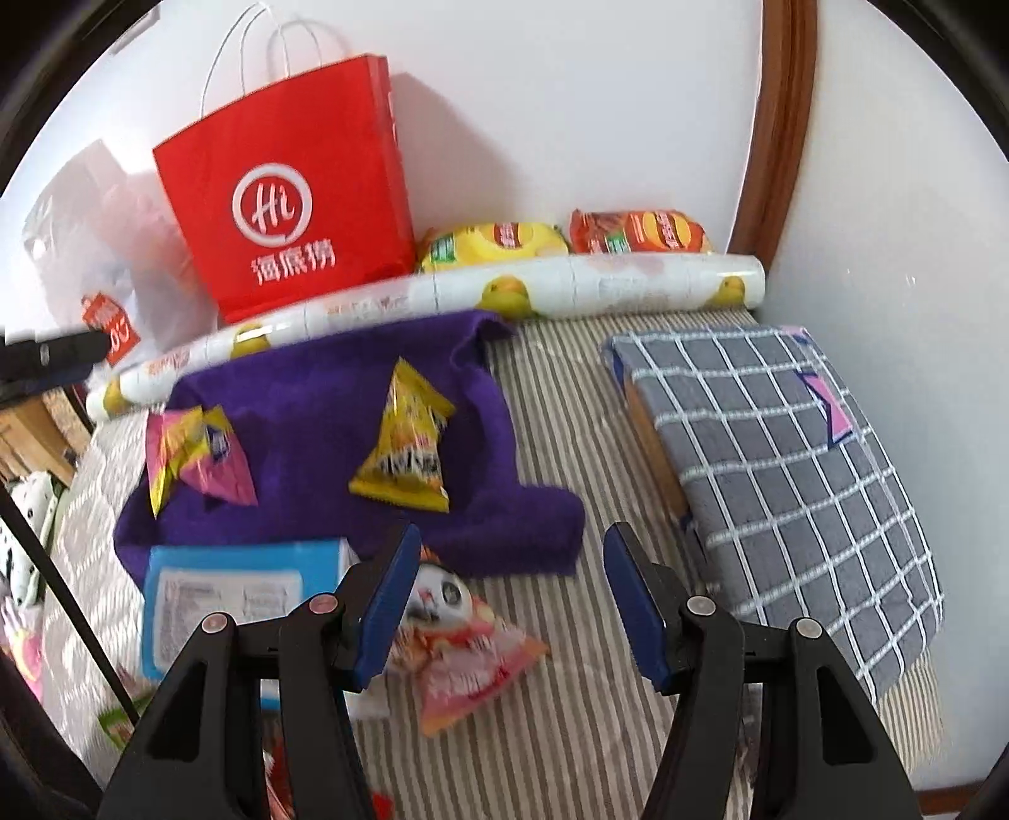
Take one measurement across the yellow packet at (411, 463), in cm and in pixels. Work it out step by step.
Actual span ≈ 8.3 cm
Edge pixels: (395, 506), (439, 393)
Span in pixels = √((439 − 395)² + (506 − 393)²) = 121 px
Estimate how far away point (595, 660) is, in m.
0.188
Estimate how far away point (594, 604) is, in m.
0.210
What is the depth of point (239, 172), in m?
0.223
